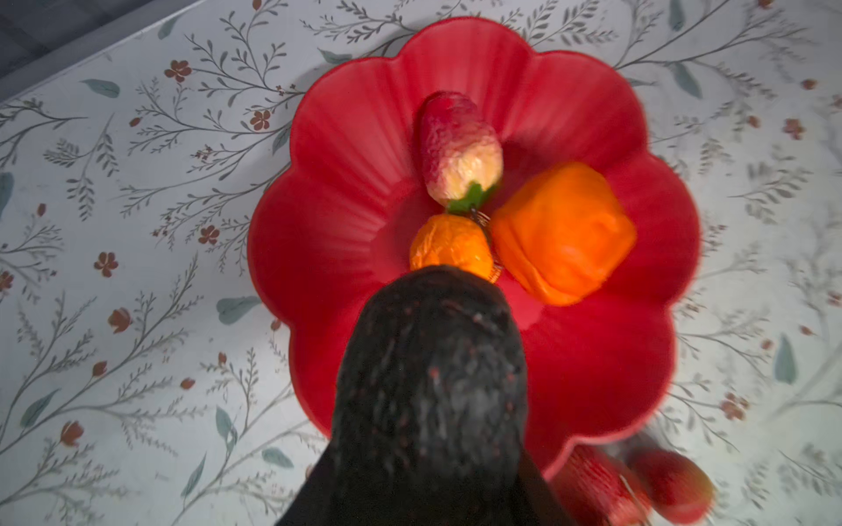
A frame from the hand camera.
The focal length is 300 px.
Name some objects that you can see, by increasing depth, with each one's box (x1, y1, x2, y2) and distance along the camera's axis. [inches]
orange bell pepper: [490, 163, 636, 306]; 5.9 in
red fruit: [551, 445, 651, 526]; 5.9 in
small orange fruit: [410, 213, 496, 282]; 6.5 in
red fruit: [630, 450, 714, 525]; 6.6 in
red fruit: [420, 92, 503, 212]; 6.8 in
red flower-shaped bowl: [248, 18, 700, 477]; 7.9 in

